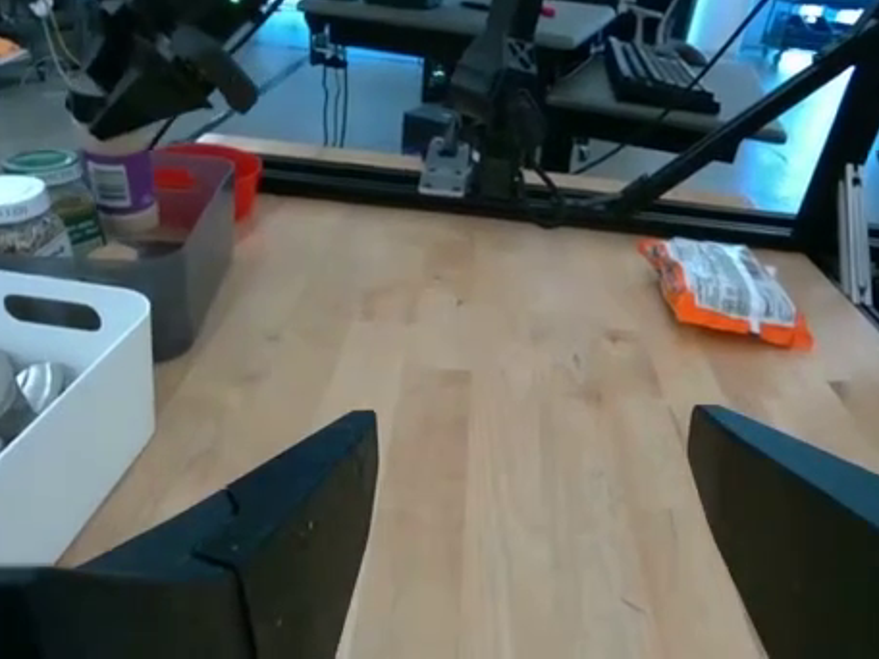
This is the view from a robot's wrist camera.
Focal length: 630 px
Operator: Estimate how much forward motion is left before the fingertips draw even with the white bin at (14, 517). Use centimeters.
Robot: 11.1 cm
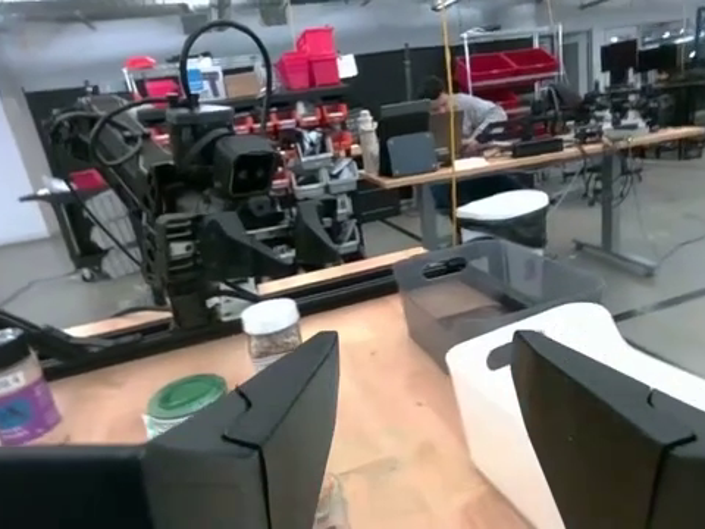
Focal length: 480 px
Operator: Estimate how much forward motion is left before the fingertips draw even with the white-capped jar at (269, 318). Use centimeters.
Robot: 23.9 cm
